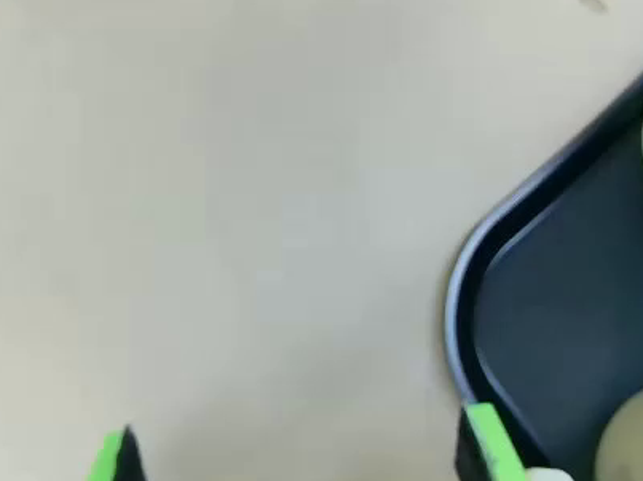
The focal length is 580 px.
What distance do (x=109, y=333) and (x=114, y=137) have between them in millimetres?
94

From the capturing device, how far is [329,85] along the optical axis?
0.852 feet

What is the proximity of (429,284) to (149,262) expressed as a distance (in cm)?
12.4

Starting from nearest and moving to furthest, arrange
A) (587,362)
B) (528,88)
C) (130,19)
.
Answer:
(587,362), (528,88), (130,19)

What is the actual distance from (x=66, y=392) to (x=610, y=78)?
0.297 m

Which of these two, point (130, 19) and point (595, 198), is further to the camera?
point (130, 19)

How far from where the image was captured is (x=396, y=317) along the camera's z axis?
9.49 inches

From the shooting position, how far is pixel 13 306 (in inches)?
10.09

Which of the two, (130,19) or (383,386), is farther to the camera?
(130,19)

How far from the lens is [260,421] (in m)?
0.239

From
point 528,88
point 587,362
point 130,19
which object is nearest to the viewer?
point 587,362

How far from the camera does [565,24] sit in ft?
0.836

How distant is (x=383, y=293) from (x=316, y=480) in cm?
8.4

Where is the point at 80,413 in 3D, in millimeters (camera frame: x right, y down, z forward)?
(-110, 81, 245)

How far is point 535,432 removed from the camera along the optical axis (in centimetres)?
22.6

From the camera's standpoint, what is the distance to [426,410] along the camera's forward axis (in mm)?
234

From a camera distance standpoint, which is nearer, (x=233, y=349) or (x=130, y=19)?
(x=233, y=349)

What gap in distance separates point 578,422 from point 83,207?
0.803 feet

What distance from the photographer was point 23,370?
251 mm

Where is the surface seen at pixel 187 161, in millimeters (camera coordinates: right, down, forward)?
(-61, -36, 260)

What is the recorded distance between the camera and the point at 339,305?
0.244m

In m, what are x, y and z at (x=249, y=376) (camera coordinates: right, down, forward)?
(-0.030, 0.058, 0.242)

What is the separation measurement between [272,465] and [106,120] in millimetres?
180
